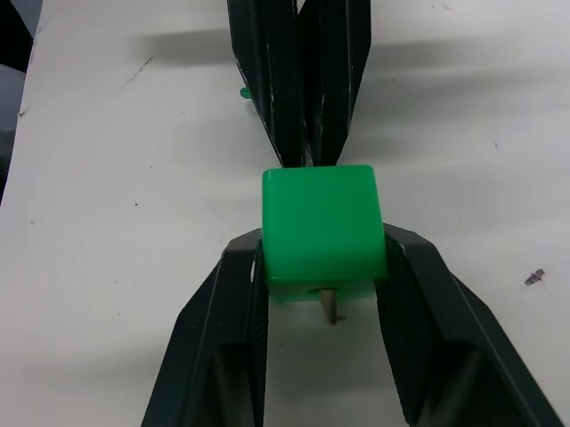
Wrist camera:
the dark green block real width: 2.7 centimeters
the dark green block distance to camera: 8.0 centimeters
